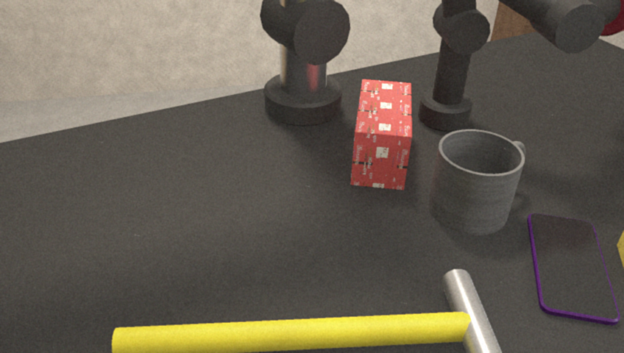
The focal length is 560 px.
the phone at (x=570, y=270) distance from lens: 22 inches
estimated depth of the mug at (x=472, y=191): 22 inches
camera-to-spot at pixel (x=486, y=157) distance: 25 inches
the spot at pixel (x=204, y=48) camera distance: 105 inches
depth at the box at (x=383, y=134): 24 inches
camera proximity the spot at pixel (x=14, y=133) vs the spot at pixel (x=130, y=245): the spot at pixel (x=130, y=245)
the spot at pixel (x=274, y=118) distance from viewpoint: 31 inches
